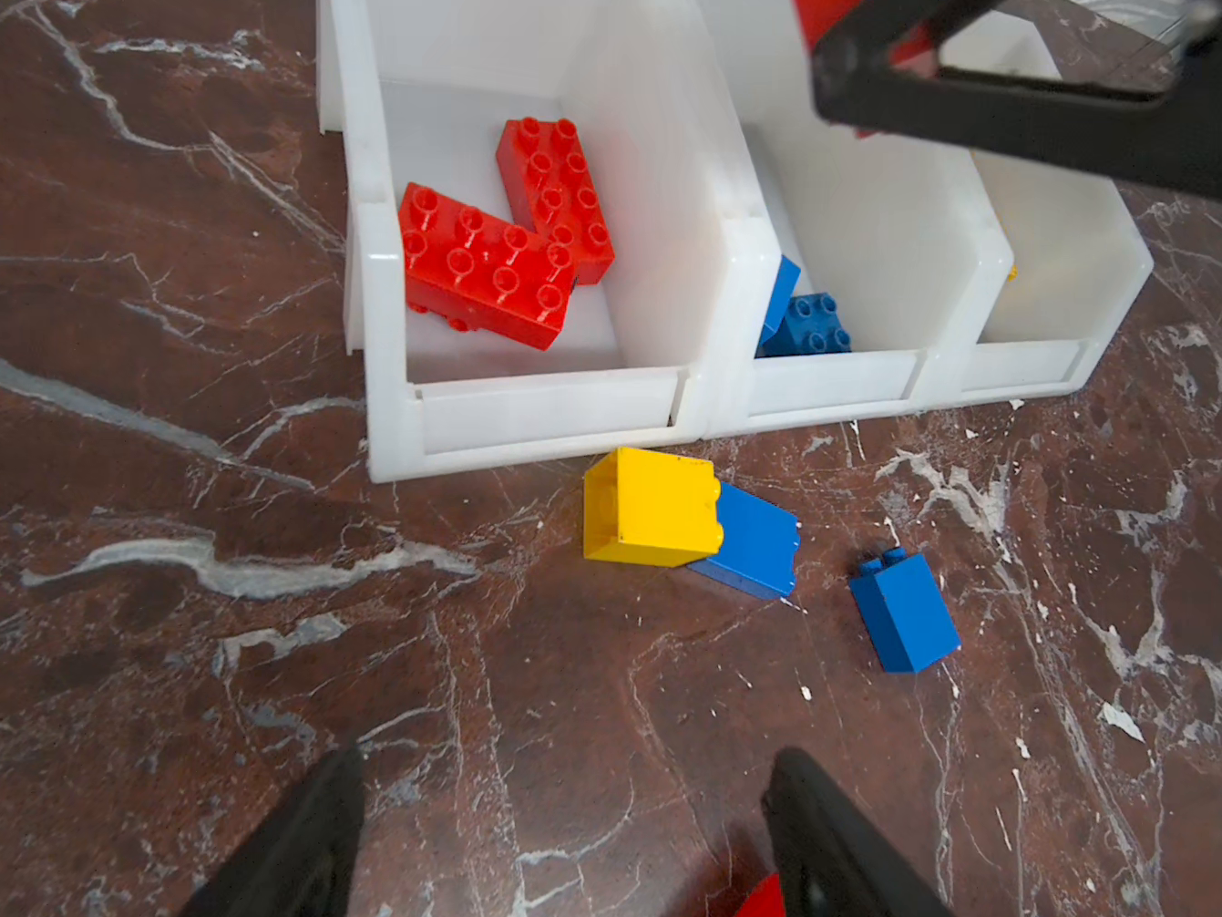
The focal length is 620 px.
Exceeds 9 centimetres in width: the blue lego at (x=898, y=598)? no
Tell me how far into the scene the blue lego at (x=898, y=598) sits, measured from the camera. Answer in cm. Roughly 25.6 centimetres.
Which is at less depth: the blue brick at (x=807, y=335) or the yellow lego at (x=650, y=491)? Closer: the yellow lego
